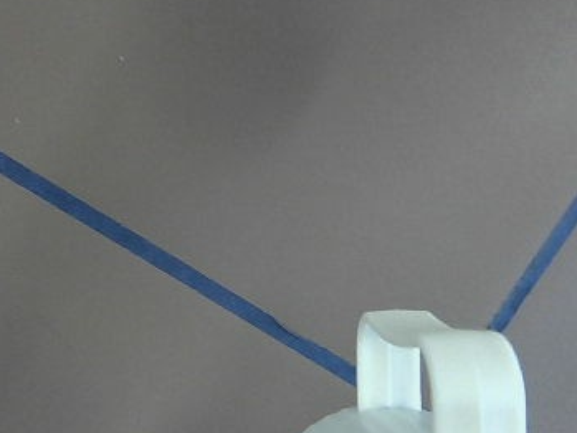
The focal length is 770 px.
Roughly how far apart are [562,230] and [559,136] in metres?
0.052

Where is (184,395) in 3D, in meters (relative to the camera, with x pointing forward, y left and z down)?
(0.416, 0.057, 0.099)

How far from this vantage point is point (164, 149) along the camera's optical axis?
39.9cm

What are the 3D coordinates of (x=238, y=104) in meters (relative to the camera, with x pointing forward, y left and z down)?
(0.402, 0.026, -0.058)

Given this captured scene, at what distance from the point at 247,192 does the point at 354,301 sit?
8.5 centimetres

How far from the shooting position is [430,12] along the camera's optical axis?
411 mm

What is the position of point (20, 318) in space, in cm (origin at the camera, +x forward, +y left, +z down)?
(39.7, 14.2, 5.4)

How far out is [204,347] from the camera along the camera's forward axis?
41.4 cm

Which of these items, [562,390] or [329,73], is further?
[562,390]

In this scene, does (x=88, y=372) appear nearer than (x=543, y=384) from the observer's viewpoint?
Yes

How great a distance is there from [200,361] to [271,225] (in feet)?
0.275

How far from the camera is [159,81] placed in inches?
15.52

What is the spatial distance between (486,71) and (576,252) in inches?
4.45

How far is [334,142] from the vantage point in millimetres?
412

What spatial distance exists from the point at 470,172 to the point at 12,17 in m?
0.250

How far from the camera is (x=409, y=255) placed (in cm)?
42.6

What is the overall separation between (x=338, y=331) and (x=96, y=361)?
0.437 ft

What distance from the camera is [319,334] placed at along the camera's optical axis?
424 mm

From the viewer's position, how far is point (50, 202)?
0.393 meters

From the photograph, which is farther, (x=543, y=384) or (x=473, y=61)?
(x=543, y=384)

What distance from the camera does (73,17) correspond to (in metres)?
0.384
